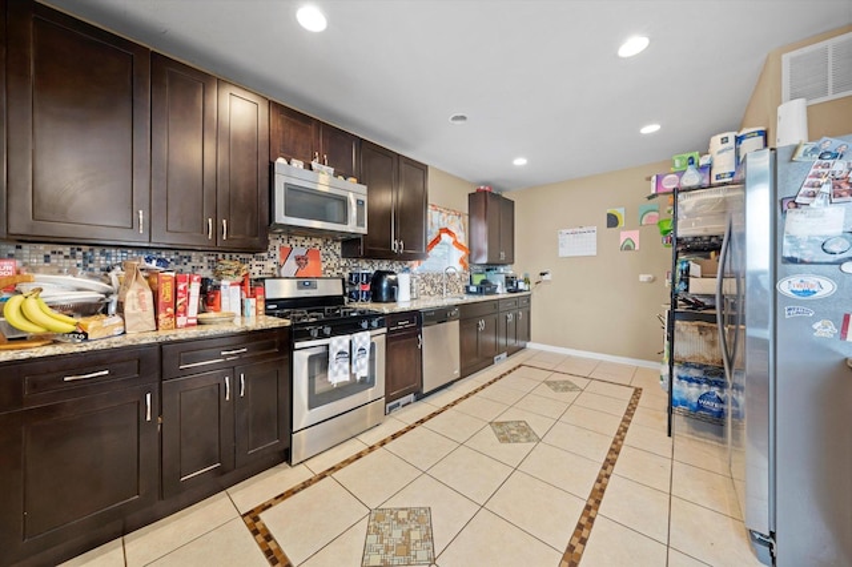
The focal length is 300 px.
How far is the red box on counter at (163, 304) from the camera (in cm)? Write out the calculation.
Opposite edges: (161, 271), (164, 330)
Physical size ≈ 31.8 cm
Apparent size = √((164 − 161)² + (330 − 271)²) = 59 px
Distance from the camera = focal length × physical size ÷ apparent size = 300 × 31.8 ÷ 59 = 161.7 cm
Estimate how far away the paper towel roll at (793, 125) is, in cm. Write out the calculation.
Opposite edges: (792, 99), (792, 145)
Physical size ≈ 24.4 cm
Apparent size = 145 − 99 = 46 px
Distance from the camera = focal length × physical size ÷ apparent size = 300 × 24.4 ÷ 46 = 159.1 cm
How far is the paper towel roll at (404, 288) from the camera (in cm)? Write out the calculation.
Opposite edges: (403, 272), (403, 303)
Physical size ≈ 32.1 cm
Apparent size = 303 − 272 = 31 px
Distance from the camera = focal length × physical size ÷ apparent size = 300 × 32.1 ÷ 31 = 310.6 cm
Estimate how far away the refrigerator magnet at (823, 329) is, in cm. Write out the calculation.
Opposite edges: (812, 329), (837, 329)
Physical size ≈ 9.6 cm
Apparent size = 837 − 812 = 25 px
Distance from the camera = focal length × physical size ÷ apparent size = 300 × 9.6 ÷ 25 = 115.2 cm
